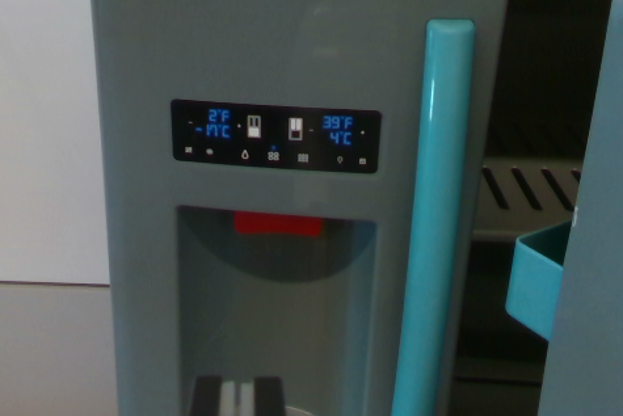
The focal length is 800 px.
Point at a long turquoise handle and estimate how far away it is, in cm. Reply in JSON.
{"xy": [450, 38], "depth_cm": 31.0}
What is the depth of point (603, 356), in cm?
30.2
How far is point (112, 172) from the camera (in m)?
0.35
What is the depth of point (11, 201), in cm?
62.1
